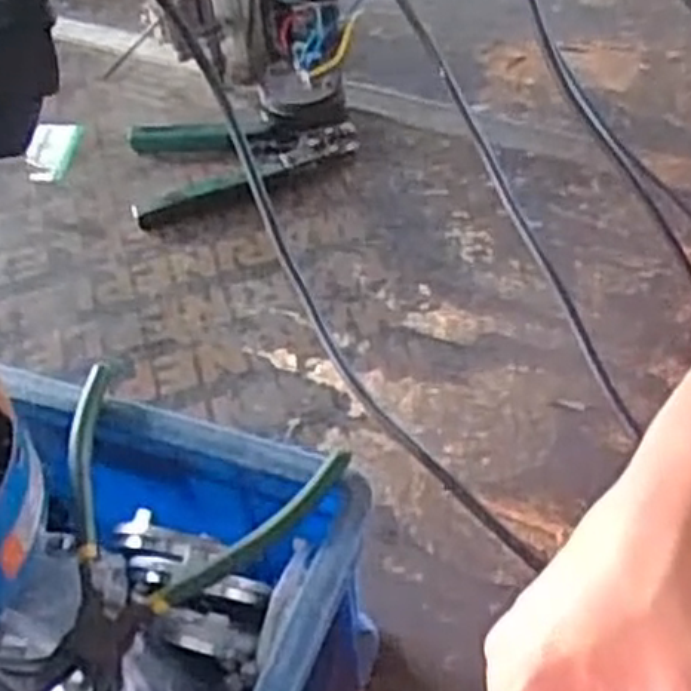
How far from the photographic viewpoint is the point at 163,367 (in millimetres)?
711

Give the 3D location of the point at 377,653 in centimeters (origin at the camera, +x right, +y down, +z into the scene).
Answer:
(1.7, 16.3, 57.0)

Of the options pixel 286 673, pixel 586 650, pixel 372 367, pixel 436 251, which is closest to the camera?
pixel 586 650

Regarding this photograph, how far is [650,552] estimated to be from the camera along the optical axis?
326 millimetres

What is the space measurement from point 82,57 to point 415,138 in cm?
33.6

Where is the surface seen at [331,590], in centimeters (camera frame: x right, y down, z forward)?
(-0.6, 10.0, 43.7)

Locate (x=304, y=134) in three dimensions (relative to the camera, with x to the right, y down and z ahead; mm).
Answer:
(-33, -173, 845)

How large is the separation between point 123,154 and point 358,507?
1.656 ft

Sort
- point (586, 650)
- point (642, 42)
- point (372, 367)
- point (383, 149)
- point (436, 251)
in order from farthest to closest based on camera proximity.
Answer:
1. point (642, 42)
2. point (383, 149)
3. point (436, 251)
4. point (372, 367)
5. point (586, 650)

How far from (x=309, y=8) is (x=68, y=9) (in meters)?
0.278

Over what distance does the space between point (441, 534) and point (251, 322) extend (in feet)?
0.700

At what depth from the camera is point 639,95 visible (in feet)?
2.870

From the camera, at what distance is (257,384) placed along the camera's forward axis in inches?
27.47

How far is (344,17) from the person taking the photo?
0.903 m

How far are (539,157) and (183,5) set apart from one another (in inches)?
12.47

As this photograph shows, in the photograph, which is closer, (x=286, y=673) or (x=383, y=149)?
(x=286, y=673)

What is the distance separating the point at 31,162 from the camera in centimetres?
85.8

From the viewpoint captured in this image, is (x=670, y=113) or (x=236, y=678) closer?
(x=236, y=678)

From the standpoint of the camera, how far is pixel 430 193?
81.1 cm

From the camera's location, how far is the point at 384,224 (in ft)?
2.591

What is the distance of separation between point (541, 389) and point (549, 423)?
0.085 feet

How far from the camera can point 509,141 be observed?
84.6cm

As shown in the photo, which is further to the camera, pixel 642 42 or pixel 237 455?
pixel 642 42
